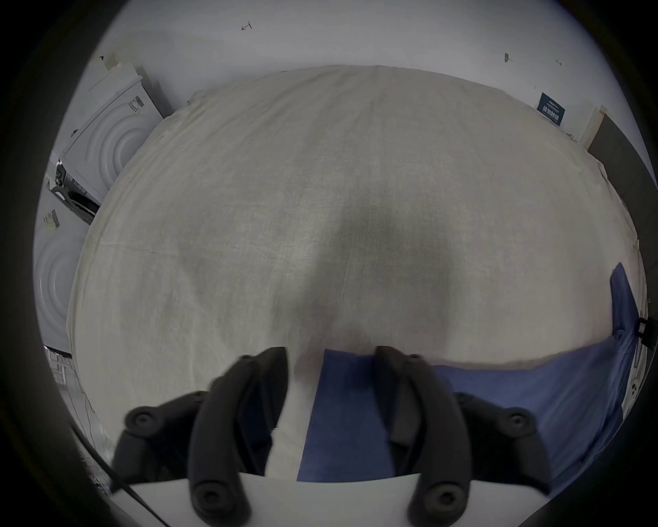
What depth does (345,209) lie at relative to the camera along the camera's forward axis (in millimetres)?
152

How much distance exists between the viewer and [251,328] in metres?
0.13

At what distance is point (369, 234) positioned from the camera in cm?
14.1

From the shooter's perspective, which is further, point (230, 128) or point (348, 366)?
point (230, 128)

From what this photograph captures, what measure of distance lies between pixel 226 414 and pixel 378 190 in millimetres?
176

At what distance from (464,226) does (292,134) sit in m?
0.22

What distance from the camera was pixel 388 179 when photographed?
160 mm

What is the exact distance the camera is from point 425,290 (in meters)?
0.12

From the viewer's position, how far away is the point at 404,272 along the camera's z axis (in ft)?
0.42

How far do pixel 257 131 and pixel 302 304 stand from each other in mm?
261

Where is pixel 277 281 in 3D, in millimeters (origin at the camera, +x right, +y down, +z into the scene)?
(-38, 13, 137)

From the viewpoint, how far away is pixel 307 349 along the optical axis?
11.7 cm

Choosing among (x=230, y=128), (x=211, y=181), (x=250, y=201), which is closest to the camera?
(x=250, y=201)

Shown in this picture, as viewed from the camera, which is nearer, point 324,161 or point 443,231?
point 443,231

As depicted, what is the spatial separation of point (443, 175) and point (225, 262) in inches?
8.57

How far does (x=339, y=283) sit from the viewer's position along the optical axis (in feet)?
0.43

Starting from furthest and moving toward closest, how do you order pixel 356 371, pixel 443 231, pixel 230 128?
1. pixel 230 128
2. pixel 443 231
3. pixel 356 371

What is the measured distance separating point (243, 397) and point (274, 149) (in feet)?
0.78

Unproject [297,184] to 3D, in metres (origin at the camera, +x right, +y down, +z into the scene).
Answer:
(-0.030, -0.075, 0.170)

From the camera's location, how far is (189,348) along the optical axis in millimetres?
126

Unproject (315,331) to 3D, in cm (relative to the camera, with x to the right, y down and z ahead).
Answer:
(-0.9, 4.4, 12.1)

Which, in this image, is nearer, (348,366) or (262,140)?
(348,366)

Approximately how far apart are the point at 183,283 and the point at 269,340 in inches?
4.15
